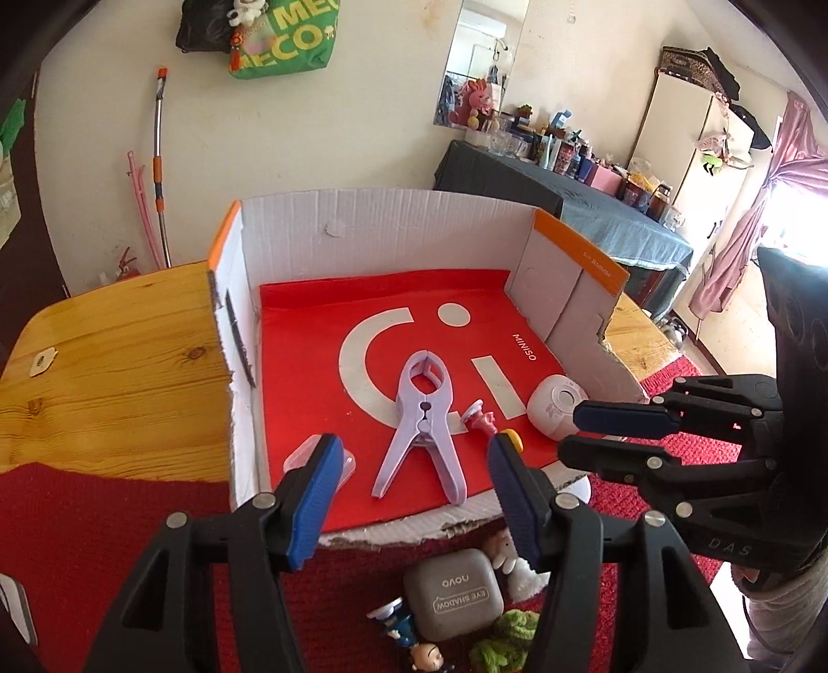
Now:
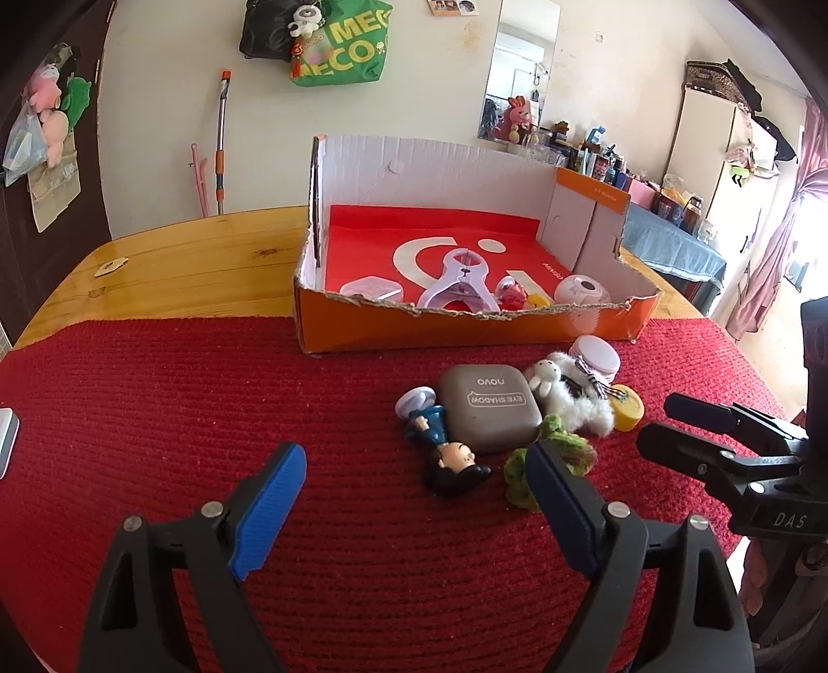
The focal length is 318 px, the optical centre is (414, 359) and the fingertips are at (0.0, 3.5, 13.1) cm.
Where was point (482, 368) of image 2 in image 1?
[447, 561]
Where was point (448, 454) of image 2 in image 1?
[420, 659]
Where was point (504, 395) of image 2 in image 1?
[468, 593]
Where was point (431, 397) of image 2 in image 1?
[400, 607]
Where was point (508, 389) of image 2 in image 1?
[472, 584]
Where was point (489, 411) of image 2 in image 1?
[454, 614]
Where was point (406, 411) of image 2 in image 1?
[377, 617]
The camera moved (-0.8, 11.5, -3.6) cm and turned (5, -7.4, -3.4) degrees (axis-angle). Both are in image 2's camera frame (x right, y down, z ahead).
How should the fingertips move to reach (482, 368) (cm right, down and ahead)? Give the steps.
In image 1: (447, 561)
Lens distortion: too large to triangulate
Estimated depth: about 16.3 cm
Right of the camera = (x - centre x) * depth / focal length = (482 - 414) * 16.3 / 318 = 3.5 cm
Down from the camera = (y - centre y) * depth / focal length = (368 - 359) * 16.3 / 318 = 0.5 cm
From the fingertips = (right, down, depth) - fingertips = (3.5, 0.5, 16.3) - (0.0, 3.5, 13.1) = (3.5, -3.0, 3.2) cm
Between the fingers? no
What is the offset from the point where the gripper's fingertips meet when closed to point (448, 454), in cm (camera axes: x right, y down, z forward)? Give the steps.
In image 1: (420, 659)
Lens distortion: too large to triangulate
Estimated depth: about 12.4 cm
Right of the camera = (x - centre x) * depth / focal length = (448 - 414) * 12.4 / 318 = 1.3 cm
Down from the camera = (y - centre y) * depth / focal length = (454 - 359) * 12.4 / 318 = 3.7 cm
From the fingertips = (right, down, depth) - fingertips = (1.3, 3.7, 12.4) - (0.0, 3.5, 13.1) = (1.3, 0.2, -0.7) cm
Between the fingers? yes
